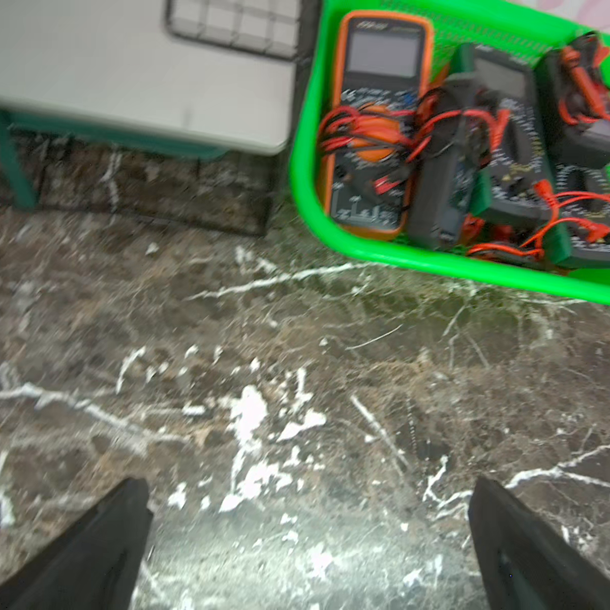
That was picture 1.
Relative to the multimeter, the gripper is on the left.
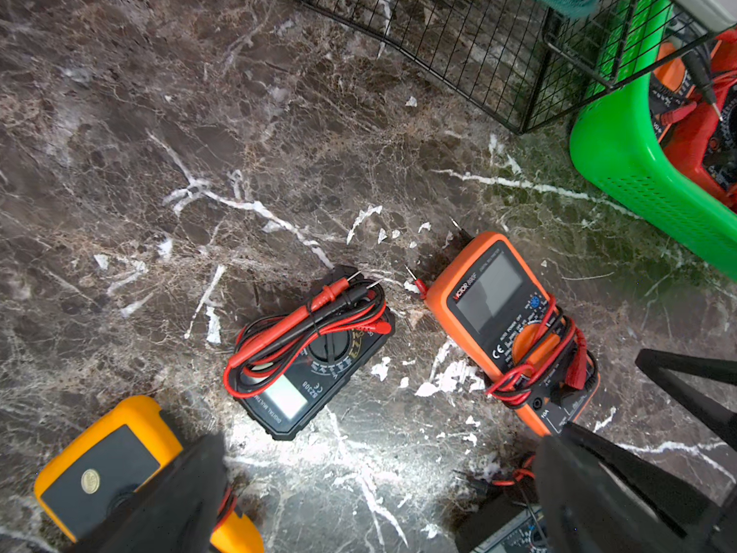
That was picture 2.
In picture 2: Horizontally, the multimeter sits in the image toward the left.
